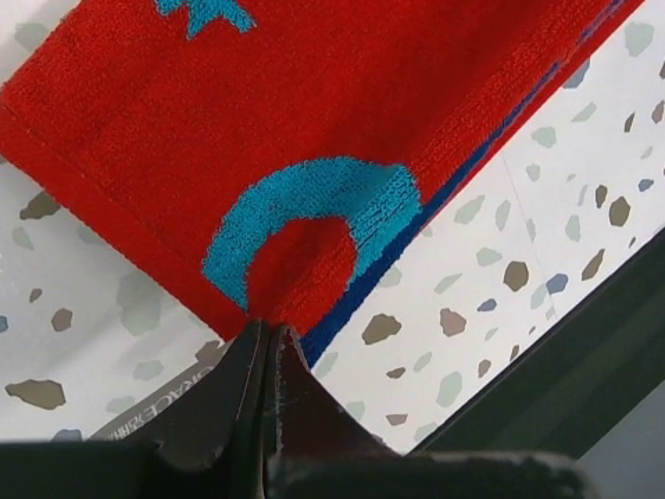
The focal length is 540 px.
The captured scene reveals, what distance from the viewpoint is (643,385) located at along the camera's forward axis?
0.361 metres

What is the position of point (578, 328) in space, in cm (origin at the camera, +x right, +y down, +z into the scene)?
(13.6, 4.4, 30.9)

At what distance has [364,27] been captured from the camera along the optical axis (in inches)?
6.34

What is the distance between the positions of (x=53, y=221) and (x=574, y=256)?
0.245m

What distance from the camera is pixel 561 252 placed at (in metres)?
0.281

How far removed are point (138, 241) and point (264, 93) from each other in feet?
0.186

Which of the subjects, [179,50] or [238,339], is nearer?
[238,339]

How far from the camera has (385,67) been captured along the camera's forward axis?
0.539 feet

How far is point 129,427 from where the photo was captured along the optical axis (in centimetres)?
20.0

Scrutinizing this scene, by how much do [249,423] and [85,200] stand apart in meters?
0.098

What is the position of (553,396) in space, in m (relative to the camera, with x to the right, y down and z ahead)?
(0.127, 0.085, 0.321)

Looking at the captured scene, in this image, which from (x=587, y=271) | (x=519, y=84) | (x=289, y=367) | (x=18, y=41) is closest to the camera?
(x=289, y=367)

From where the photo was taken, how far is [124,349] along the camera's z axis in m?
0.187

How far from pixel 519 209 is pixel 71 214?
0.626 ft

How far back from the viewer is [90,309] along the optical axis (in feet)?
0.577

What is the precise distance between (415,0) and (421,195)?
59 mm

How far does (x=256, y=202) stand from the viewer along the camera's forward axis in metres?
0.161

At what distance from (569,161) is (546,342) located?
0.330ft

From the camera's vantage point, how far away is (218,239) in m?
0.161

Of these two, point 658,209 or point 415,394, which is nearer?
point 415,394

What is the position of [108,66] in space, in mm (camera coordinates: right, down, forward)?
(-61, -50, 143)

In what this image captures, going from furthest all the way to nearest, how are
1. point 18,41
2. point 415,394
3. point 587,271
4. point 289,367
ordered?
1. point 587,271
2. point 415,394
3. point 18,41
4. point 289,367

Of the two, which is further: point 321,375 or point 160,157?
point 321,375
